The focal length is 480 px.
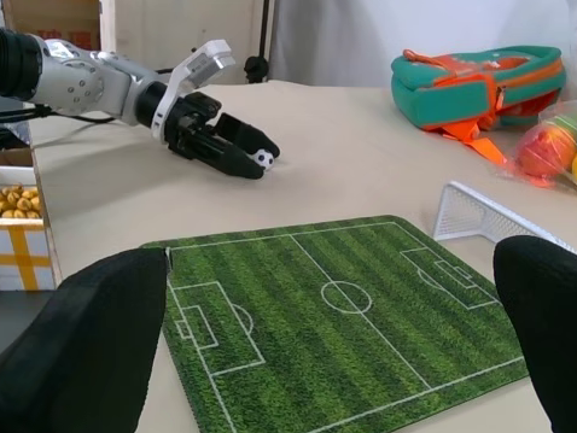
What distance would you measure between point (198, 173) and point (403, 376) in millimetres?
306

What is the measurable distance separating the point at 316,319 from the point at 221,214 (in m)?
0.153

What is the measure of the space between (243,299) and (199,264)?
4.9 centimetres

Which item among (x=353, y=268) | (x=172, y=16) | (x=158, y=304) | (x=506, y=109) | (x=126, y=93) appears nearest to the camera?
(x=158, y=304)

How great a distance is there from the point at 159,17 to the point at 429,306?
1.158 metres

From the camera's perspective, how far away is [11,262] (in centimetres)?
142.3

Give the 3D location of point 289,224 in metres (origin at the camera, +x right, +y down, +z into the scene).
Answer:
(0.001, 0.007, 0.405)

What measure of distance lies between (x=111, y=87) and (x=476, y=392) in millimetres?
434

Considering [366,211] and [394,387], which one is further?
[366,211]

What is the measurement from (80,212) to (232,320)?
177 millimetres

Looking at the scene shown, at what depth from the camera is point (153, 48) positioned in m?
1.265

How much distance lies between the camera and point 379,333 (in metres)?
0.286

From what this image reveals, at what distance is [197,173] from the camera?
1.588 feet

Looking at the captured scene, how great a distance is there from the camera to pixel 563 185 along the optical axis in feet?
1.901

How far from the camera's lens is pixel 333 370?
0.827 feet

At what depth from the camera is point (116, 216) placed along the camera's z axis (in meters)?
0.384

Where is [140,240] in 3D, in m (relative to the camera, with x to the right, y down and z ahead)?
(-0.108, 0.018, 0.355)

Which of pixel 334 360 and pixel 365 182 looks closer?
pixel 334 360

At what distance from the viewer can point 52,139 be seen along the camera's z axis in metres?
0.518

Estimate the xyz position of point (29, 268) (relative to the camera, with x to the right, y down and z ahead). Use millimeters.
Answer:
(-765, 154, 1443)

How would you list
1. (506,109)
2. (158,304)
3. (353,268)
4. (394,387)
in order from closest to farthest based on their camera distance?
(158,304) < (394,387) < (353,268) < (506,109)

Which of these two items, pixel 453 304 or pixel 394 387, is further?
pixel 453 304

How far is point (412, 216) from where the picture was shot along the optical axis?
1.479 ft
